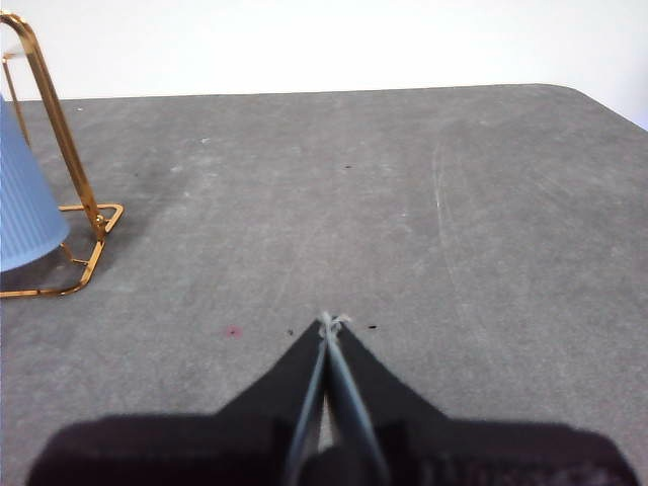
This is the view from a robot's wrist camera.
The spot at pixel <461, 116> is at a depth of 61.4 cm.
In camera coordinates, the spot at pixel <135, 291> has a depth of 32.2 cm.
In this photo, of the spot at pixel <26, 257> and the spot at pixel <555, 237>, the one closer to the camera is the spot at pixel <26, 257>.
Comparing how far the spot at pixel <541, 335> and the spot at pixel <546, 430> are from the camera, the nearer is the spot at pixel <546, 430>.
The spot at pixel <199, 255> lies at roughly 35.7 cm from the camera.
